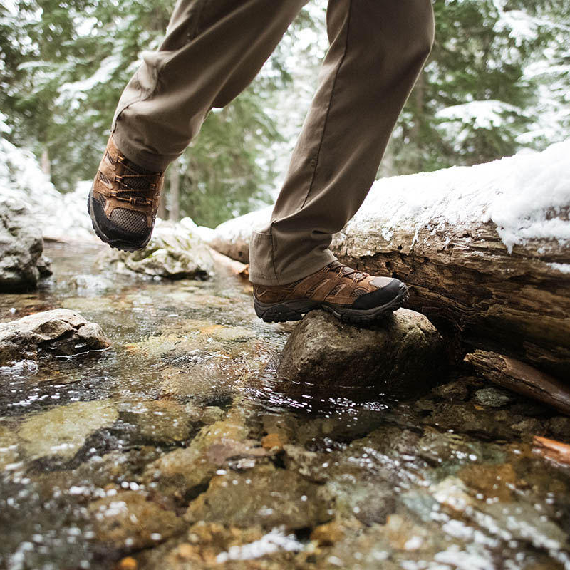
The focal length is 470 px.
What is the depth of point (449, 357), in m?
1.001
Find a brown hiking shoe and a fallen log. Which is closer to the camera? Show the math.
Brown hiking shoe: pixel (330, 296), depth ≈ 88.2 cm
Fallen log: pixel (548, 391), depth ≈ 76.8 cm
Depths: 76.8 < 88.2
Closer: fallen log
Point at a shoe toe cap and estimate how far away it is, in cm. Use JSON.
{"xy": [380, 293], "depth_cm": 85.9}
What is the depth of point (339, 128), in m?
0.803
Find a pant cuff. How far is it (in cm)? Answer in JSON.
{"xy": [270, 266], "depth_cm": 86.9}
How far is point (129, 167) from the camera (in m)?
0.802
